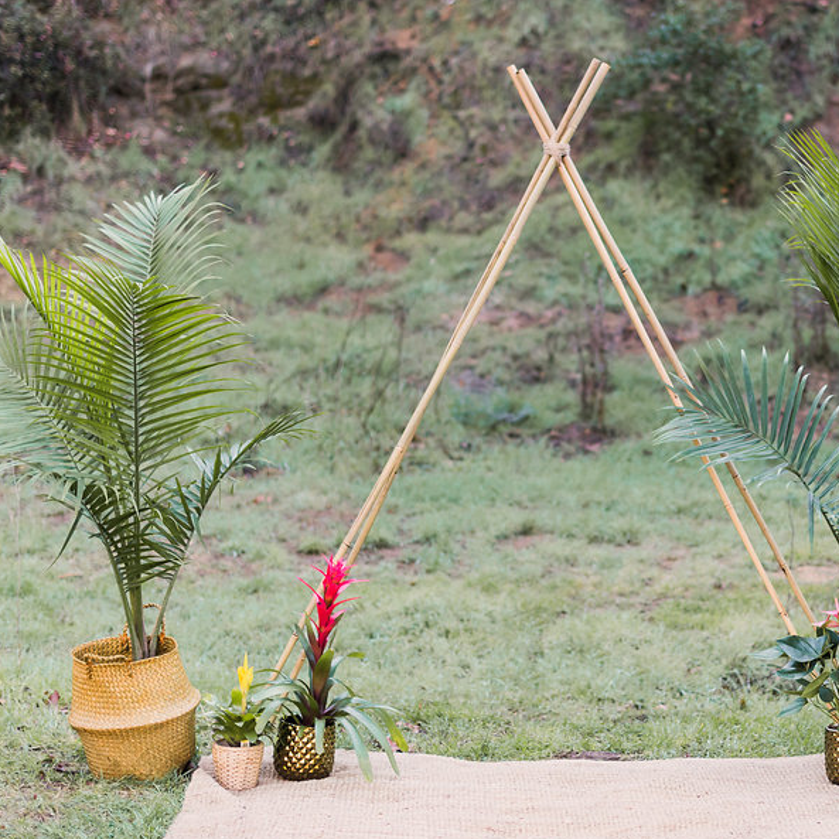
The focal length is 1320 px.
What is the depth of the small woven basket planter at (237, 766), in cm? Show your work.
Edges: (211, 756), (263, 756)
Real span ≈ 16.1 cm
Span in the image = 263 - 211 = 52 px
Distance = focal length * real span / span in the image = 1320 * 16.1 / 52 = 408.7 cm
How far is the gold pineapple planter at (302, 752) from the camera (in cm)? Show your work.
Edges: (274, 749), (336, 749)
Real span ≈ 19.9 cm
Span in the image = 336 - 274 = 62 px
Distance = focal length * real span / span in the image = 1320 * 19.9 / 62 = 423.7 cm
